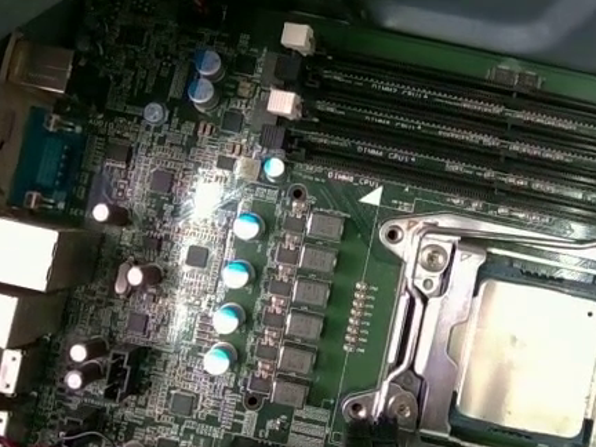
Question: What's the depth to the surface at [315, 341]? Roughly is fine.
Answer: 17 cm

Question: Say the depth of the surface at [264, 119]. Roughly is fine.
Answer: 17 cm

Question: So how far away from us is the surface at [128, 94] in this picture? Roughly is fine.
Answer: 18 cm

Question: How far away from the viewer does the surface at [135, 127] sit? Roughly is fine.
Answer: 18 cm

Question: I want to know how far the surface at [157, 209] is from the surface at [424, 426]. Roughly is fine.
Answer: 11 cm

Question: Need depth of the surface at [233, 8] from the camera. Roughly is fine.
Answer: 18 cm

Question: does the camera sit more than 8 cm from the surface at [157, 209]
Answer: Yes

